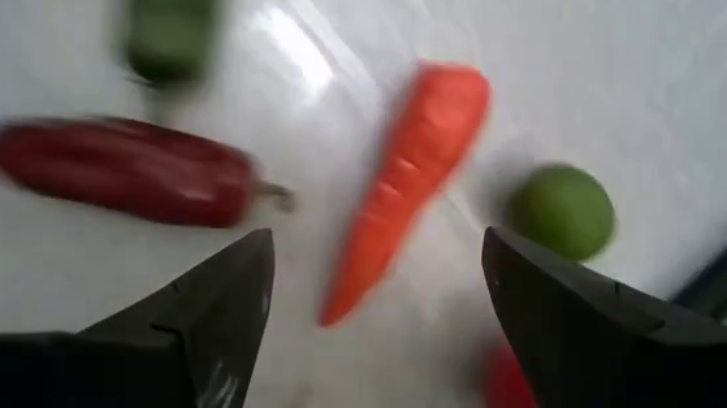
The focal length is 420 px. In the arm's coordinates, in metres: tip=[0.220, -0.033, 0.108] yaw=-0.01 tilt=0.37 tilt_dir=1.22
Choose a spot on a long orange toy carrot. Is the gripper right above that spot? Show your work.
Long orange toy carrot: pixel (406, 181)
Going straight down, the gripper lands at: (332, 207)
Offset right in the image ≈ 0.033 m
Offset up in the image ≈ 0.014 m
Image right, in the arm's axes = (cos(yaw), sin(yaw)) = (cos(-0.01), sin(-0.01)) = (1.000, -0.010)
Image up, in the arm's axes = (-sin(yaw), cos(yaw)) = (0.010, 1.000)
Move = offset right × image right + offset up × image up = 0.033 × (1.000, -0.010) + 0.014 × (0.010, 1.000) = (0.033, 0.014) m
Target = tip + move = (0.220, -0.033) + (0.033, 0.014) = (0.253, -0.019) m
Distance to move = √(0.033² + 0.014²) = 0.036 m
Lined up (within 0.02 m)? 0.036 ≥ 0.02, so no
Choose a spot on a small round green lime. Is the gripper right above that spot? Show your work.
Small round green lime: pixel (562, 211)
Going straight down, the gripper lands at: (332, 207)
Offset right in the image ≈ 0.114 m
Offset up in the image ≈ 0.000 m
Image right, in the arm's axes = (cos(yaw), sin(yaw)) = (cos(-0.01), sin(-0.01)) = (1.000, -0.010)
Image up, in the arm's axes = (-sin(yaw), cos(yaw)) = (0.010, 1.000)
Move = offset right × image right + offset up × image up = 0.114 × (1.000, -0.010) + 0.000 × (0.010, 1.000) = (0.114, -0.001) m
Target = tip + move = (0.220, -0.033) + (0.114, -0.001) = (0.334, -0.034) m
Distance to move = √(0.114² + (-0.001)²) = 0.114 m
Lined up (within 0.02 m)? 0.114 ≥ 0.02, so no
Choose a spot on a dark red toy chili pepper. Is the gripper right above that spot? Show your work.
Dark red toy chili pepper: pixel (126, 174)
Going straight down, the gripper lands at: (332, 207)
Offset right in the image ≈ -0.095 m
Offset up in the image ≈ 0.017 m
Image right, in the arm's axes = (cos(yaw), sin(yaw)) = (cos(-0.01), sin(-0.01)) = (1.000, -0.010)
Image up, in the arm's axes = (-sin(yaw), cos(yaw)) = (0.010, 1.000)
Move = offset right × image right + offset up × image up = -0.095 × (1.000, -0.010) + 0.017 × (0.010, 1.000) = (-0.095, 0.018) m
Target = tip + move = (0.220, -0.033) + (-0.095, 0.018) = (0.125, -0.015) m
Distance to move = √((-0.095)² + 0.018²) = 0.097 m
Lined up (within 0.02 m)? 0.097 ≥ 0.02, so no
